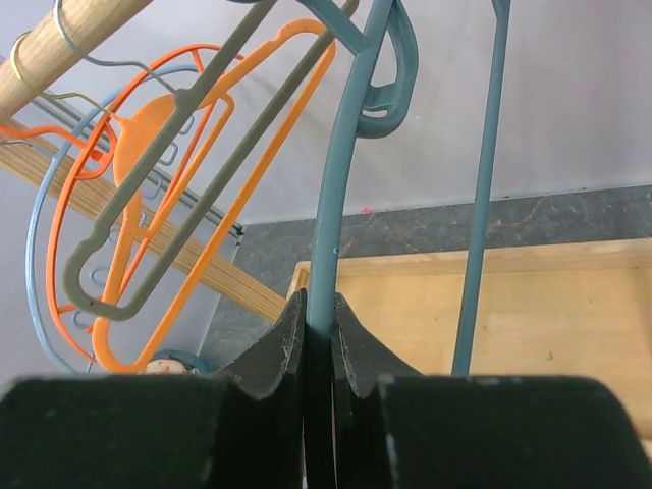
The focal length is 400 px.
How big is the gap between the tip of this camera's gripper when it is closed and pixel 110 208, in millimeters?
200

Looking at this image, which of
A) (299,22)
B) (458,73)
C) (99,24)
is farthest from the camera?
(458,73)

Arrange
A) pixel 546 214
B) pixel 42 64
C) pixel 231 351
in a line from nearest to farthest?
pixel 42 64 → pixel 546 214 → pixel 231 351

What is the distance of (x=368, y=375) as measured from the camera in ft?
0.246

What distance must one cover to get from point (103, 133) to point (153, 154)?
0.475 feet

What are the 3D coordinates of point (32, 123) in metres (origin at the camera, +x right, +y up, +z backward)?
(-0.535, 0.223, -0.722)

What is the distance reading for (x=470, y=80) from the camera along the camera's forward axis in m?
0.490

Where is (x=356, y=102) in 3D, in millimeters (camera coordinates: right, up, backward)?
(10, 46, -129)

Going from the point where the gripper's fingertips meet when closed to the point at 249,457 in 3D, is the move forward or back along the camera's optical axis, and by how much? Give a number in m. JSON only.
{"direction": "back", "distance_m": 0.109}

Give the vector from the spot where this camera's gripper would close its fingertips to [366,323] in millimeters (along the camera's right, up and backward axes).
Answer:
(74, -112, -534)

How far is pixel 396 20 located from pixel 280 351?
133mm

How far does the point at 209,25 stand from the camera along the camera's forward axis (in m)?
0.515

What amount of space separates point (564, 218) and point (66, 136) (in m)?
0.632

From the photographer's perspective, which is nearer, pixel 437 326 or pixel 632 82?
pixel 632 82

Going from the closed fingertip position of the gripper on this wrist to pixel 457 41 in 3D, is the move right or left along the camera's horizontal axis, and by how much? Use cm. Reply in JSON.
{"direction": "right", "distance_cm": 15.3}

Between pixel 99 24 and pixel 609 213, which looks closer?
pixel 99 24

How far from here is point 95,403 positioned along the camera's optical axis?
3.3cm

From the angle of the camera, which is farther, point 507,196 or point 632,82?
point 507,196

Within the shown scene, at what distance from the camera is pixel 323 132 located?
65.2 cm

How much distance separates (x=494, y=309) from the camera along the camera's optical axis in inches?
22.47

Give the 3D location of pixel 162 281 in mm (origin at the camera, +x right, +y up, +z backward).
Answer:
(-374, -84, -921)

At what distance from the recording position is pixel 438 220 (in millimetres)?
705

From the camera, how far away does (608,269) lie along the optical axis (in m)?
0.510

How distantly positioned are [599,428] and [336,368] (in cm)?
5.4

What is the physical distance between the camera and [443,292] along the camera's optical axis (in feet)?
2.057

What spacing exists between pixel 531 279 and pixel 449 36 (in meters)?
0.342

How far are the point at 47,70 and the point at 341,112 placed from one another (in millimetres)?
250
